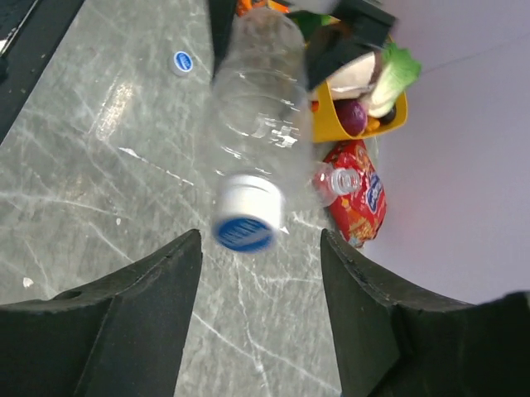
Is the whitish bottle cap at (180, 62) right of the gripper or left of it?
Left.
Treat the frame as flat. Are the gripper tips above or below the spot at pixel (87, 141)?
Below.
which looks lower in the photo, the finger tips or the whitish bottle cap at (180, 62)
The finger tips.
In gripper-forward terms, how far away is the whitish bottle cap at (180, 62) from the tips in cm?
35.4cm.
